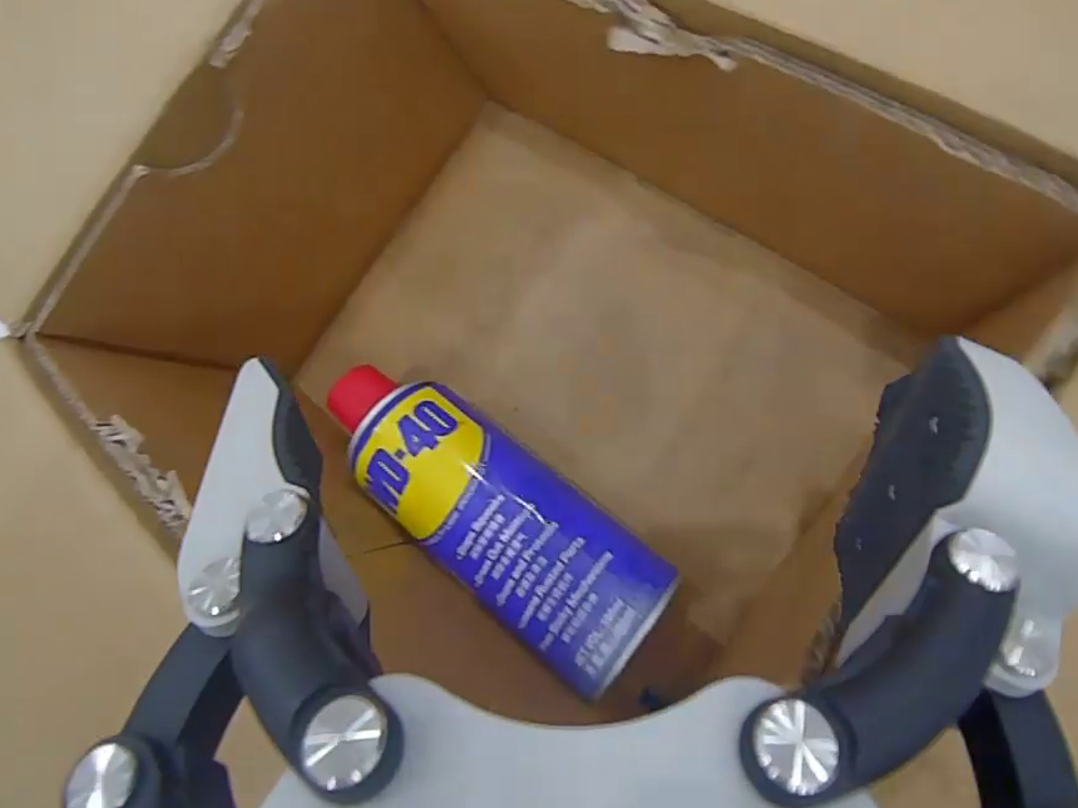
**Question:** What width must the gripper clear to close on the can near 515,529?
**Answer:** It measures about 6.3 cm.

**Question:** How far off is the can near 515,529 from whoever took this picture?
**Answer:** About 25.4 cm.

